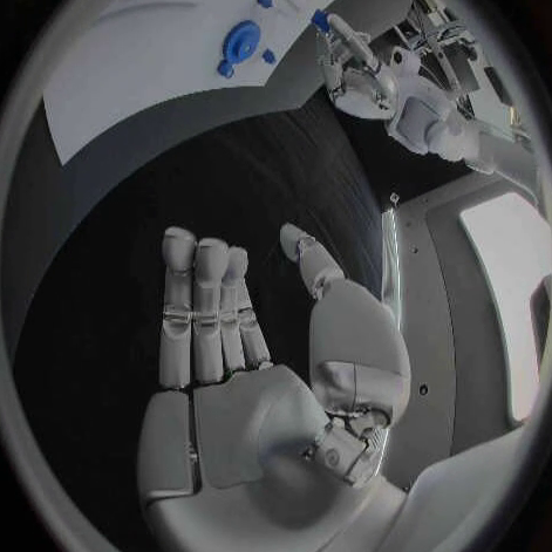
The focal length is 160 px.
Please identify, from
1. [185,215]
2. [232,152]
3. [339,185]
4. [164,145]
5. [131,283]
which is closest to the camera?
[164,145]

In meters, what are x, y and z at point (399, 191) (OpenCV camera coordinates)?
(2.356, -1.288, 2.314)

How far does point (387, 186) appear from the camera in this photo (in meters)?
2.406

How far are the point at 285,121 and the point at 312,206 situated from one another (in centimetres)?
62.1

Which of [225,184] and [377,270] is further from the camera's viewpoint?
[377,270]

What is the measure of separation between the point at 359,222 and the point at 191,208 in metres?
1.715

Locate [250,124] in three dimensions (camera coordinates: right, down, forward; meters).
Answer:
(-0.151, -0.723, 0.769)

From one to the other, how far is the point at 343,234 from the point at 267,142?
875mm

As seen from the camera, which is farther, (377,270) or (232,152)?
(377,270)

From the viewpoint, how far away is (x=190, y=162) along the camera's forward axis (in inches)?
20.59

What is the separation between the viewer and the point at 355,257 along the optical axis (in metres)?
1.396

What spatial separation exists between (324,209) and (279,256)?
0.611m

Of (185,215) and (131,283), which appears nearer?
(131,283)

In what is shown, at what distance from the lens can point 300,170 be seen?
3.344ft

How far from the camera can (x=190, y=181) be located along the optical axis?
51.8cm

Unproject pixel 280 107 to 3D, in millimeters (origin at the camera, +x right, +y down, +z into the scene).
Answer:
(19, -493, 449)

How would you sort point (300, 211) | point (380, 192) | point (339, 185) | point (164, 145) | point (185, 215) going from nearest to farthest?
1. point (164, 145)
2. point (185, 215)
3. point (300, 211)
4. point (339, 185)
5. point (380, 192)

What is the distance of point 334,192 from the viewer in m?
1.324

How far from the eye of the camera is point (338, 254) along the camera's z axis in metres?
1.166

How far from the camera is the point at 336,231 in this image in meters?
1.220

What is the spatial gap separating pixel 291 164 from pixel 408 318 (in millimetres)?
1762

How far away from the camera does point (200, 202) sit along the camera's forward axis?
1.771ft

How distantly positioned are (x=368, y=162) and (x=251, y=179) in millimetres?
2739
